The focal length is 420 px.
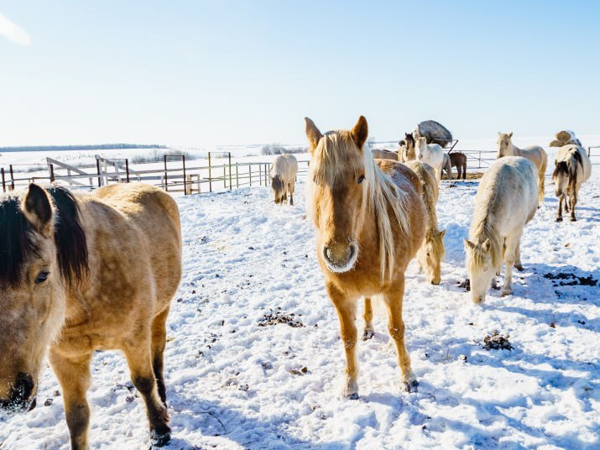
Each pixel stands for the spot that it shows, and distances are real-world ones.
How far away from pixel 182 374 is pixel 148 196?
71.4 inches

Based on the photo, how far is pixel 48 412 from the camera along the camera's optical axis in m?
3.69

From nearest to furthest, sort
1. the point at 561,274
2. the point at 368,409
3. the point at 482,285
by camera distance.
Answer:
the point at 368,409, the point at 482,285, the point at 561,274

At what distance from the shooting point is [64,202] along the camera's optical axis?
2.59 meters

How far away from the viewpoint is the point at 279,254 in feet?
28.9

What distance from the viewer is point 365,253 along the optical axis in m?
3.59

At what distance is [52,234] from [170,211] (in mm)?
1723

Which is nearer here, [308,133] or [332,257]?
[332,257]

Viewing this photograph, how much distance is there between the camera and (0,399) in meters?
1.90

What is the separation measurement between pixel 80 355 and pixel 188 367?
177 cm

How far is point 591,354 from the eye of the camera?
4.12 m

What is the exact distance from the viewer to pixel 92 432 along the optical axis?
11.1 feet

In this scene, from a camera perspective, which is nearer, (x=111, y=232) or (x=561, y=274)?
(x=111, y=232)

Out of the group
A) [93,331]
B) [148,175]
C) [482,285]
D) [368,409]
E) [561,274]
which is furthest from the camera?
[148,175]

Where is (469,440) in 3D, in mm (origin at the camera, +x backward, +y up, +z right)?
(-3012, -1632, 1284)

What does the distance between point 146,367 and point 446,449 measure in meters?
2.30

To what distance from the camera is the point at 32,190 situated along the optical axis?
212 centimetres

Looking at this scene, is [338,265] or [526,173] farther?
[526,173]

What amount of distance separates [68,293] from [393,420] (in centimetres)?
259

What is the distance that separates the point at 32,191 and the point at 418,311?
4635 mm

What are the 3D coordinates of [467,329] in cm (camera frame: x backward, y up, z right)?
(-487, -126, 202)

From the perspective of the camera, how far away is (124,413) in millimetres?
3641

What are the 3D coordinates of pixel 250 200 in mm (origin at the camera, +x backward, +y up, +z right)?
(-17488, 949, -1998)
